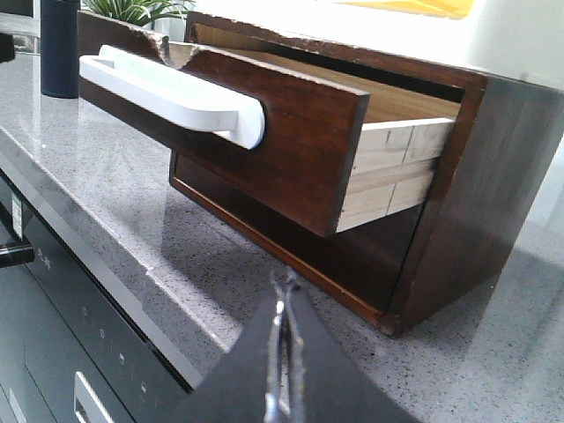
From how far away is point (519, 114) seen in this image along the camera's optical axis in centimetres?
33.9

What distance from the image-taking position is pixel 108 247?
0.419 m

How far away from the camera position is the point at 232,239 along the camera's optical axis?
1.479ft

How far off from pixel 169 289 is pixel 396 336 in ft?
0.608

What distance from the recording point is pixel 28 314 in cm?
67.9

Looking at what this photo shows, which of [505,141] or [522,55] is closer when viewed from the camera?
[522,55]

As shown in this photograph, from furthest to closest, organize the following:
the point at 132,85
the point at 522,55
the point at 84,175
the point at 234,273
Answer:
the point at 84,175, the point at 234,273, the point at 522,55, the point at 132,85

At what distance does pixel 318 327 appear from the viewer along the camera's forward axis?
0.298 feet

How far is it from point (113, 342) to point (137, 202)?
0.496 ft

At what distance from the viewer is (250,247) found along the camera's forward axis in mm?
442

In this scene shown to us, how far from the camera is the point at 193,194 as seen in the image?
1.709 ft

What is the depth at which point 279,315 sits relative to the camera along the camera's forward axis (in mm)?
96

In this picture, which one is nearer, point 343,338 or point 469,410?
point 469,410

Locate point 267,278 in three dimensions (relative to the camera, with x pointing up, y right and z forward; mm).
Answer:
(-69, -16, 393)

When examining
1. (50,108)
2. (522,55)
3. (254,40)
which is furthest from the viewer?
(50,108)

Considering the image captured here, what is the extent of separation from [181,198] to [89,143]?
0.225 m

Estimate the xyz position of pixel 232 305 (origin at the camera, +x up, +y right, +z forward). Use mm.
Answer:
(-83, -43, 347)

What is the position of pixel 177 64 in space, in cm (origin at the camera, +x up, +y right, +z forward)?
(9.8, -7.7, 31.0)

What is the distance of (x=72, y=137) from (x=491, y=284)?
23.76 inches

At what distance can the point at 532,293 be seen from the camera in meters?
0.474

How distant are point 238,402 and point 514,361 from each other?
0.358 meters

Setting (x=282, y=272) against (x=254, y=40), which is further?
(x=254, y=40)

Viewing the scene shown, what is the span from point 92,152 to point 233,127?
1.405 ft
